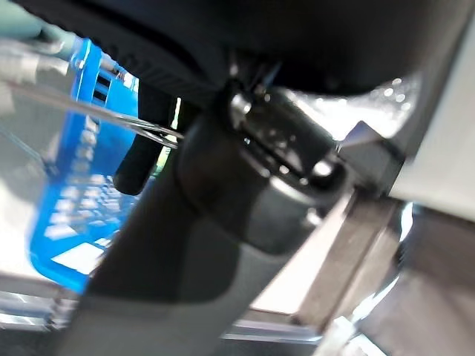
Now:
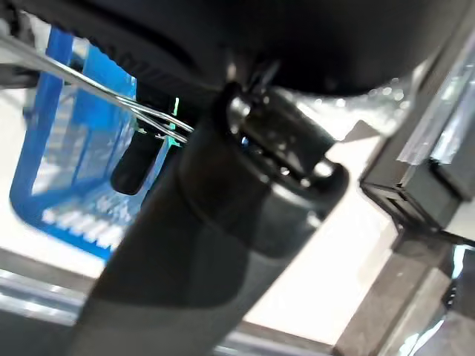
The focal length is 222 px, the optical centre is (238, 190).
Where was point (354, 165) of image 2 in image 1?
hidden
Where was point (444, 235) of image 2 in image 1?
[388, 203]
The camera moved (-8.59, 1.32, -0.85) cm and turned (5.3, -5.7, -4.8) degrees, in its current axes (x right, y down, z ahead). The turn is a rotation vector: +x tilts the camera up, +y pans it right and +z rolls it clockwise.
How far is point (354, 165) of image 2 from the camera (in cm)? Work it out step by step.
Match in image 1: hidden, so can't triangulate
Estimated depth ≈ 69.7 cm
